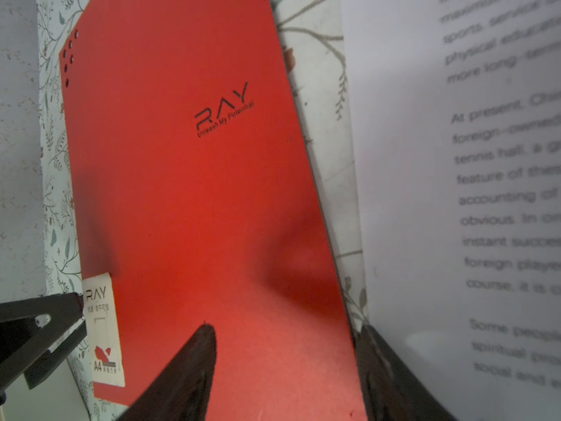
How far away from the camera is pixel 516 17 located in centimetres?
6.5

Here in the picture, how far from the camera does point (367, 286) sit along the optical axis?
9.3 cm

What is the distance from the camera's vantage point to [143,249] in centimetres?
16.6

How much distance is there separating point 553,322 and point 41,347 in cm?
24.1

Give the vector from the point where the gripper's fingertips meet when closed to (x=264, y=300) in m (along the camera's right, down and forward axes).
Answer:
(-0.009, -0.007, 0.021)

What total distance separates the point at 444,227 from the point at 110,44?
0.26 metres

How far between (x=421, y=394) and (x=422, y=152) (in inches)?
2.65

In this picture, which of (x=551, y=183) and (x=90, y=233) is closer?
(x=551, y=183)

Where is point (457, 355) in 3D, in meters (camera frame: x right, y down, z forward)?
(0.059, 0.045, 0.078)

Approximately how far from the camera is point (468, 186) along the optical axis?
0.07 metres

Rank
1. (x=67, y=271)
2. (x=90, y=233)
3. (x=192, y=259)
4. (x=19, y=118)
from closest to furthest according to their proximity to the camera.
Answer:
(x=192, y=259) < (x=90, y=233) < (x=67, y=271) < (x=19, y=118)

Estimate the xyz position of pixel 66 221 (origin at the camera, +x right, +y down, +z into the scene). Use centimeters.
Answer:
(-27.4, 1.3, 30.9)

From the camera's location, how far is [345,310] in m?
0.10

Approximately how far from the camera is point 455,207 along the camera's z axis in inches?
2.97

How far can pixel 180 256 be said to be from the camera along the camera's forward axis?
14.5cm

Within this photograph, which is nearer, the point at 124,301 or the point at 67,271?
the point at 124,301

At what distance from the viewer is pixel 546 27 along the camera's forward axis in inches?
2.42

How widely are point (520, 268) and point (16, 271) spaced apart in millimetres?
614

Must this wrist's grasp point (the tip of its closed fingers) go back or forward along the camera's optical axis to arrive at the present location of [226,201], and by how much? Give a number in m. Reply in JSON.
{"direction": "forward", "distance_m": 0.031}

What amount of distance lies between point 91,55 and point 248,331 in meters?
0.25

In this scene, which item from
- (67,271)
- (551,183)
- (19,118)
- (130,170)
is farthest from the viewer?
(19,118)

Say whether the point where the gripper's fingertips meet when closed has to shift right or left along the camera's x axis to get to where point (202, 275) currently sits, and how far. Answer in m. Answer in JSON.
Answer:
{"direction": "left", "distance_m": 0.046}

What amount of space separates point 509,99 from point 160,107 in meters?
0.17

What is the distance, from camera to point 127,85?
17.6 centimetres

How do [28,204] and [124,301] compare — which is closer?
[124,301]

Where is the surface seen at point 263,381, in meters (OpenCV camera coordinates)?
(-0.008, 0.080, 0.119)

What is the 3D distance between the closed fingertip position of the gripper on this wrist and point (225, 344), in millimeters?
50
